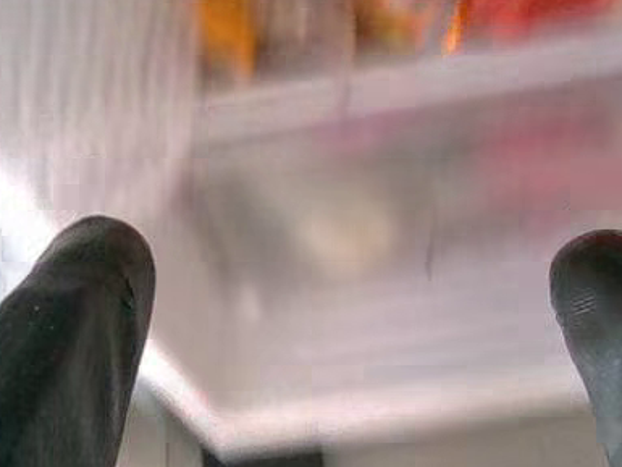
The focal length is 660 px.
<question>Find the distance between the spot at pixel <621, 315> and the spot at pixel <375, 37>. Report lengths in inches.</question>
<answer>Around 12.7 inches.</answer>
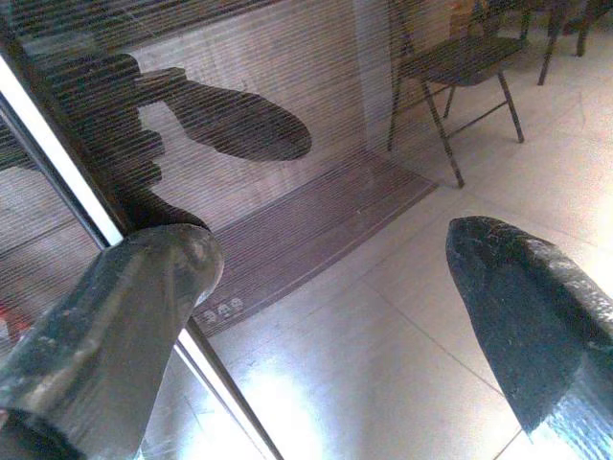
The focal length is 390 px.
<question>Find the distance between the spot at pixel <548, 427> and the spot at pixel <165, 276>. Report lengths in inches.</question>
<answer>Around 2.9 inches.</answer>
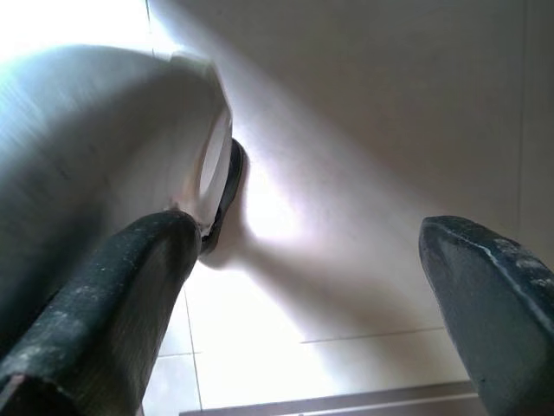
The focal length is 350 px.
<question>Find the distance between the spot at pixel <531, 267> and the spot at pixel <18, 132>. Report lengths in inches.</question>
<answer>Around 4.4 inches.</answer>
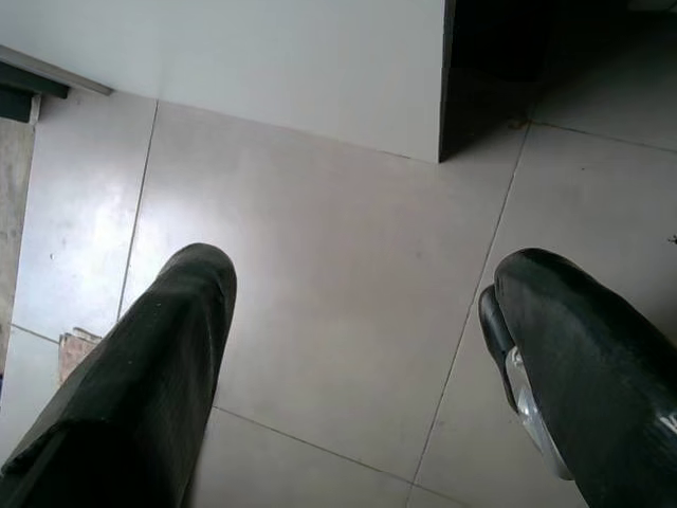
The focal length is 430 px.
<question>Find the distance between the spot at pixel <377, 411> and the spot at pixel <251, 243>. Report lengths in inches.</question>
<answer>Around 13.6 inches.</answer>
